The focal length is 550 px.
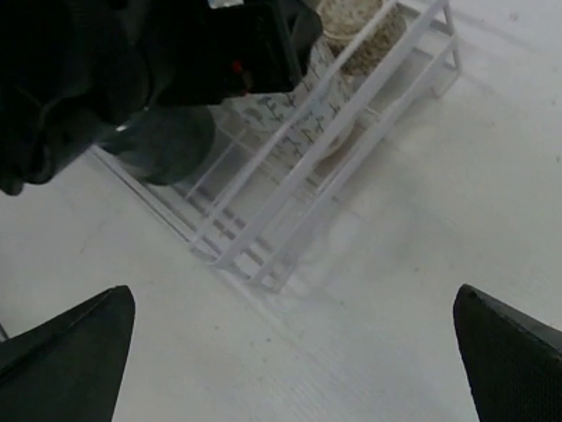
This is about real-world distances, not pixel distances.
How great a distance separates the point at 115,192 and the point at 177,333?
0.176m

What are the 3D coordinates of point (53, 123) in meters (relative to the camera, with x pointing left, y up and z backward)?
(0.087, 0.033, -0.211)

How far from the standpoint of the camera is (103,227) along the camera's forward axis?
0.568 meters

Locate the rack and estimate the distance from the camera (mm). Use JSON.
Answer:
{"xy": [396, 56], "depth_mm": 380}

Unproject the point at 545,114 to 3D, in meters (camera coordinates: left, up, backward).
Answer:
(-0.211, 0.077, -0.431)

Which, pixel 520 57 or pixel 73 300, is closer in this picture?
pixel 520 57

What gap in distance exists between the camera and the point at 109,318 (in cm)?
13.0

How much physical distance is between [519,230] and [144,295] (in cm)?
33.4

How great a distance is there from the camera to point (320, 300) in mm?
450

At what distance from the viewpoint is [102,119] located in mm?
235

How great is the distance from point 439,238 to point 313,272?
0.107 metres

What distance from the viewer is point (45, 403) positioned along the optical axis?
0.318ft

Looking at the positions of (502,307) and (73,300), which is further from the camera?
(73,300)

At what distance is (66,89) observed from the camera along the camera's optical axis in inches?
7.58

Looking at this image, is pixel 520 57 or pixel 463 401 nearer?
pixel 463 401

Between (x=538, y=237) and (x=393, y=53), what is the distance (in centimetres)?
17.3

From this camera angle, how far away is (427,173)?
1.485 ft

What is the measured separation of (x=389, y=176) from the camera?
46.5 cm
